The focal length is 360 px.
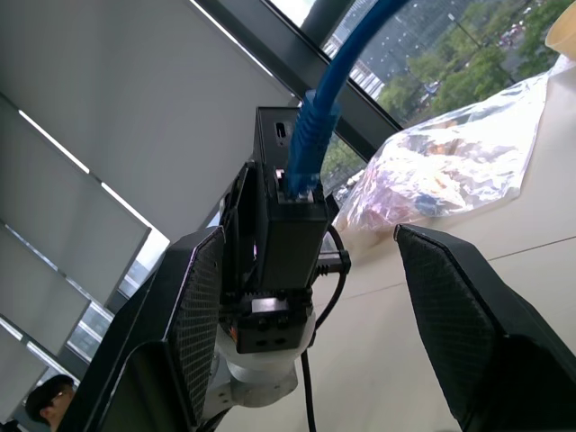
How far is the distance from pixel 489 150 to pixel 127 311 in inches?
19.51

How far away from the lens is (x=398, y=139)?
1.959 ft

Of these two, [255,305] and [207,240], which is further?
[255,305]

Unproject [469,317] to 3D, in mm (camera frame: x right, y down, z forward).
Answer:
(35, 19, 66)

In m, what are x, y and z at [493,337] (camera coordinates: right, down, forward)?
(0.037, 0.021, 0.061)

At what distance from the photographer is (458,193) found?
448mm

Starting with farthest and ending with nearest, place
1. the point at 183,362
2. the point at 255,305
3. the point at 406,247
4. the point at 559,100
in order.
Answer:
1. the point at 559,100
2. the point at 255,305
3. the point at 406,247
4. the point at 183,362

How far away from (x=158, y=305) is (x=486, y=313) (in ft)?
0.19

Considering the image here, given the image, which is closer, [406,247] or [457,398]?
[457,398]

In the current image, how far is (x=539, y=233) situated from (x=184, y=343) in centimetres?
36.2

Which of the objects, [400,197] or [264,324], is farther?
[400,197]

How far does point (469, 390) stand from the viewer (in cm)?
6.7

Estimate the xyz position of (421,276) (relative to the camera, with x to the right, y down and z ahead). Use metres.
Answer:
(0.034, 0.015, 0.087)

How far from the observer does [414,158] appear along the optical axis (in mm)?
534

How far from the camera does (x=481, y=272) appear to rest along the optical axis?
6.9 cm

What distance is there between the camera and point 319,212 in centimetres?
11.7

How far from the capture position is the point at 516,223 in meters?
0.36

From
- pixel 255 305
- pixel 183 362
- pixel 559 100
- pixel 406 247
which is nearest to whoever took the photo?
pixel 183 362

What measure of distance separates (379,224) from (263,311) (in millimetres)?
378

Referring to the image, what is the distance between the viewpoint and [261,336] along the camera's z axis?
0.19m

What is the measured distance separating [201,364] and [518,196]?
412 mm

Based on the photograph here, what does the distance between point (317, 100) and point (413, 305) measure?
0.196ft

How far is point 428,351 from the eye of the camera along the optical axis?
0.09 metres
